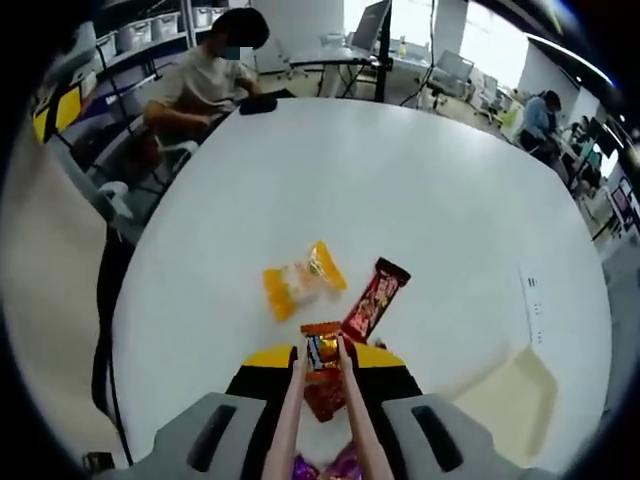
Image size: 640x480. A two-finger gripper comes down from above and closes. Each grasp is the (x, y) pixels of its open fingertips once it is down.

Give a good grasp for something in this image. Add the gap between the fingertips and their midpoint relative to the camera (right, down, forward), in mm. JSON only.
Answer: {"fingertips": [[300, 255], [346, 300]], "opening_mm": 65, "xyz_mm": [-2, 29, 202]}

